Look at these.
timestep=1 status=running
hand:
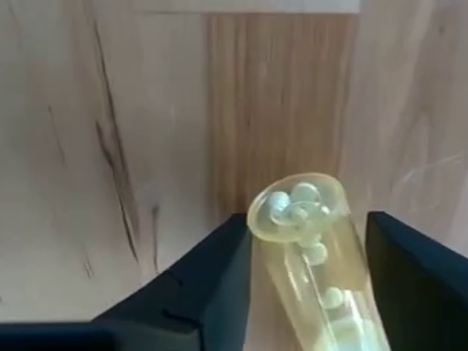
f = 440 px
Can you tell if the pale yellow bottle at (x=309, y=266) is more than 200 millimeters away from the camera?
No
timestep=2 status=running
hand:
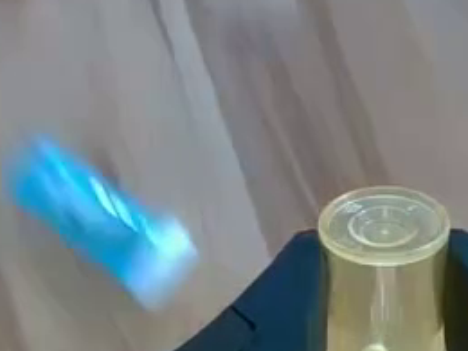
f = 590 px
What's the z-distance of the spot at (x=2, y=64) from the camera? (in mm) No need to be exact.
236
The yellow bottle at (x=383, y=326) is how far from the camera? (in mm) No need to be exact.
91
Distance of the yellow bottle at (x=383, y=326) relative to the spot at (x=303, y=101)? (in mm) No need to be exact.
146
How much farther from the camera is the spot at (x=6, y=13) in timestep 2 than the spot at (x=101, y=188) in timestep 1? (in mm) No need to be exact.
138
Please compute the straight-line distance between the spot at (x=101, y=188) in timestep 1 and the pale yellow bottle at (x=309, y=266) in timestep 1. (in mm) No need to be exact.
51
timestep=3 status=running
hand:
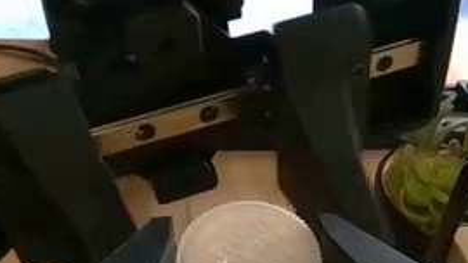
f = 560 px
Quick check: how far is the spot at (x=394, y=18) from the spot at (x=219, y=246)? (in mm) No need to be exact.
109
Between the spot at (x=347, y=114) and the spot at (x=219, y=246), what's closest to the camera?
spot at (x=219, y=246)
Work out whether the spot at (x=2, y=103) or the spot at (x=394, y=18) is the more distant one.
spot at (x=394, y=18)
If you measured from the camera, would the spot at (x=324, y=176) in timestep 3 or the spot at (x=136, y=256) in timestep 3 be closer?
spot at (x=136, y=256) in timestep 3
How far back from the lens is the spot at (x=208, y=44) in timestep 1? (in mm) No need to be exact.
87
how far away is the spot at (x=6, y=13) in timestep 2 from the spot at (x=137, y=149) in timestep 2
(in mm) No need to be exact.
75
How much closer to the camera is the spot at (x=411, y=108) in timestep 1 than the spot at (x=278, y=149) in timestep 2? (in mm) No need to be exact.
125
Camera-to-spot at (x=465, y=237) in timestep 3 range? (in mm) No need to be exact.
227
